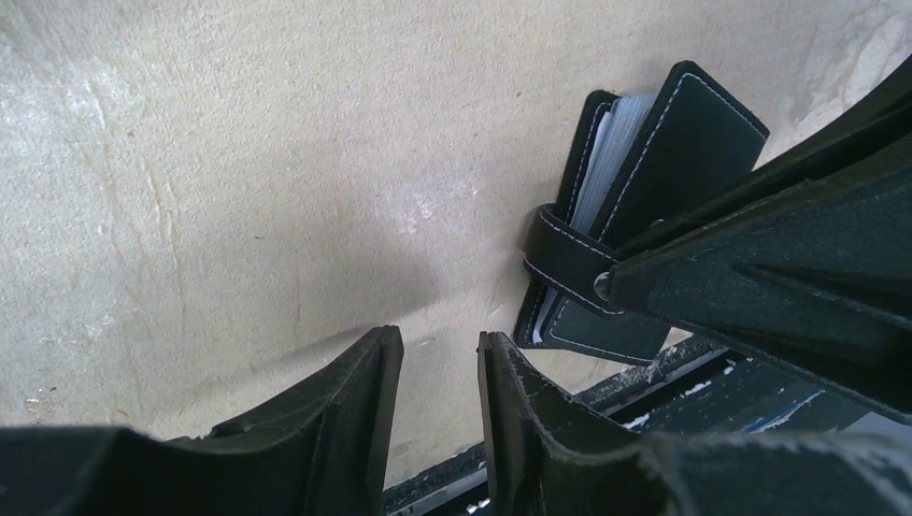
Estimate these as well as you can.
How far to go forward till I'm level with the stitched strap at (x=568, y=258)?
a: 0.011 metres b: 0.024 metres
b
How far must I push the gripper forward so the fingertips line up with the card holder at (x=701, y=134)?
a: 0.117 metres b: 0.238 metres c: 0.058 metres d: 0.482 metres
c
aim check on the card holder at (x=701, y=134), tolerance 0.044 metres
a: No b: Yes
a
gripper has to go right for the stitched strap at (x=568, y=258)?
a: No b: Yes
b
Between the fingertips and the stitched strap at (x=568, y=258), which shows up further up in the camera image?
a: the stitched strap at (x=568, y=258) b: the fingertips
a
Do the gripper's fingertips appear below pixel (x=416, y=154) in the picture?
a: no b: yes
b
